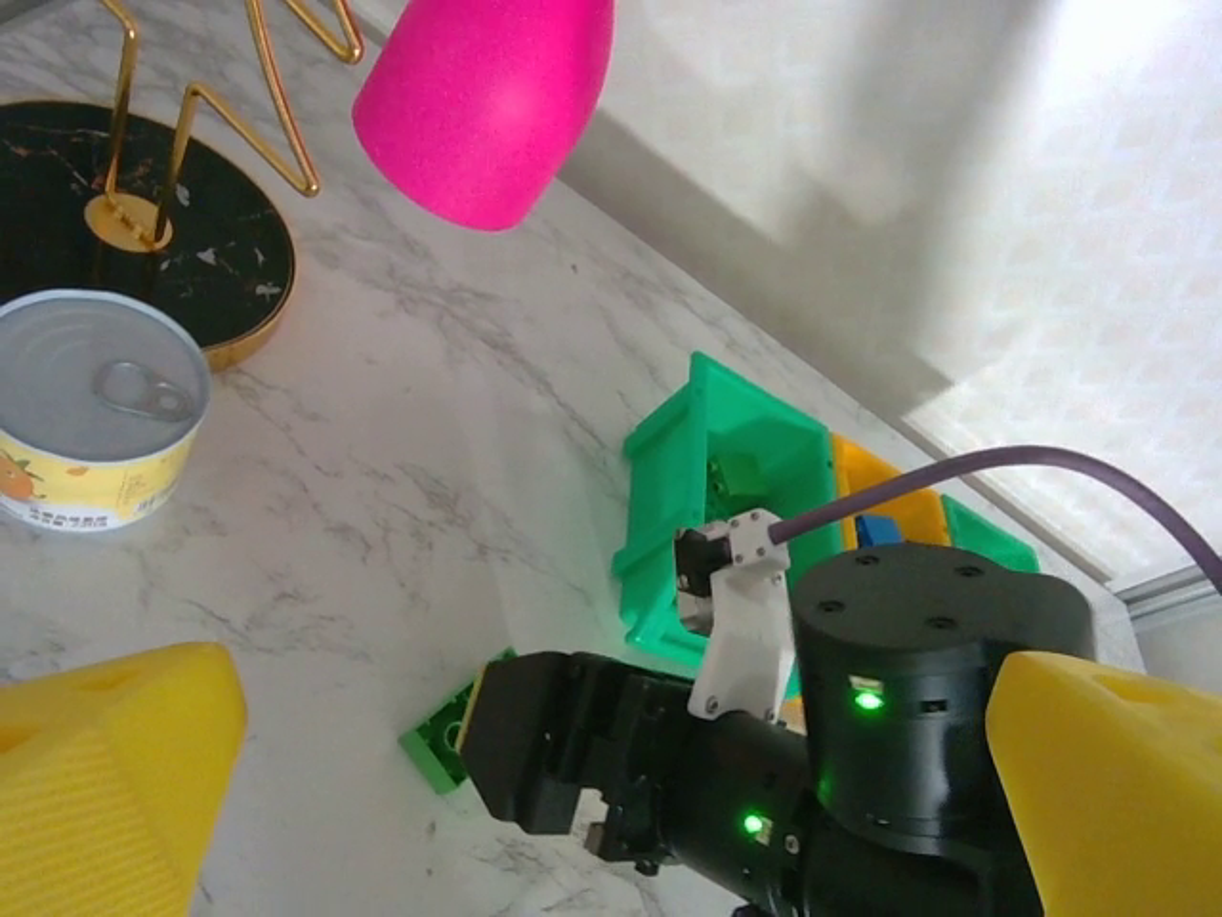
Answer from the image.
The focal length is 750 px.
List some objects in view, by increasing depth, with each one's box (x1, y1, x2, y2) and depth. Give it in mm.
- silver tin can: [0, 290, 212, 533], 271 mm
- pink cup: [353, 0, 613, 231], 273 mm
- gold wire mug rack: [84, 0, 365, 252], 352 mm
- green plastic bin: [613, 353, 842, 669], 498 mm

